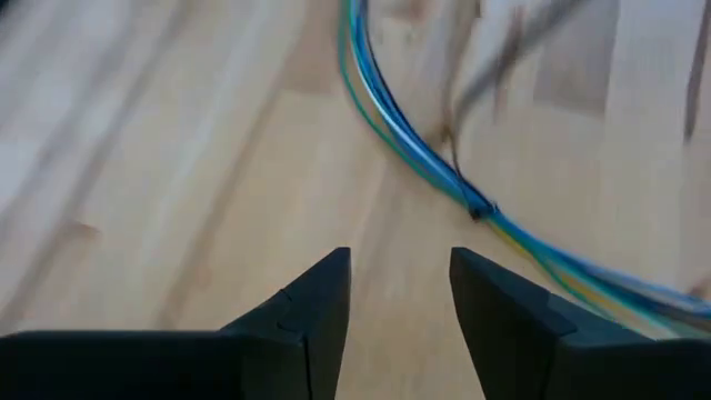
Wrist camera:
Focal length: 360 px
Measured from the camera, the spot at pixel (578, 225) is 8.4 inches away.
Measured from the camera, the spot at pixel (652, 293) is 7.7 inches away.
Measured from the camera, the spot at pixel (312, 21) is 11.5 inches away.
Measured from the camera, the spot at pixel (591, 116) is 9.3 inches away.
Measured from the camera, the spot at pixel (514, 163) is 9.1 inches away.
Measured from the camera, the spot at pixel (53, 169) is 10.7 inches away.
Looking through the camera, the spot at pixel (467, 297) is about 3.1 inches away.
